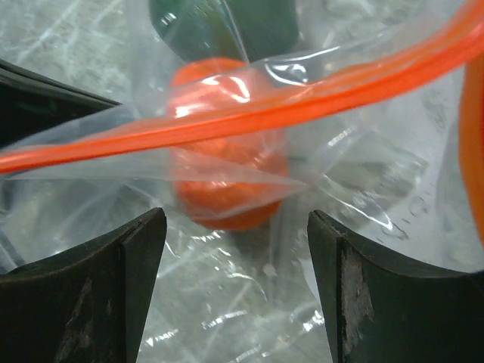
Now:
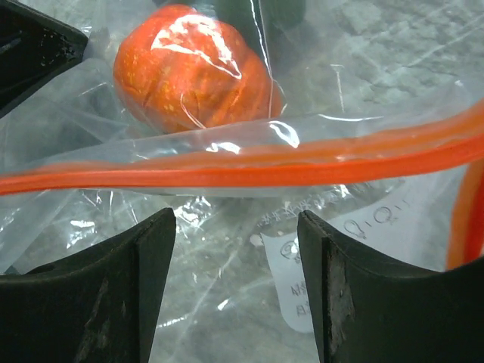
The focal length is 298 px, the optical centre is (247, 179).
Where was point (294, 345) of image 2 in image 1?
out of view
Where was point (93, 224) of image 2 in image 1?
hidden
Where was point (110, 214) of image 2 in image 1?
hidden
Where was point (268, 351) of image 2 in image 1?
out of view
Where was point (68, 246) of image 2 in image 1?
hidden
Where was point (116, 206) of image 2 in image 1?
hidden
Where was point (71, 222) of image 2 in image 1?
hidden
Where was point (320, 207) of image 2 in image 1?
hidden
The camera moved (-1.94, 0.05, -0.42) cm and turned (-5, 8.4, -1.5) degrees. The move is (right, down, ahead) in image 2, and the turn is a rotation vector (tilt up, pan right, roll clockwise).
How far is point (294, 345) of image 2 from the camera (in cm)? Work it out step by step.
Same point in image 1: out of view, so can't triangulate
Depth ≈ 17.7 cm
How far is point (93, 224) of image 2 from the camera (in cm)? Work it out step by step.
Same point in image 1: hidden, so can't triangulate
Depth ≈ 20.0 cm
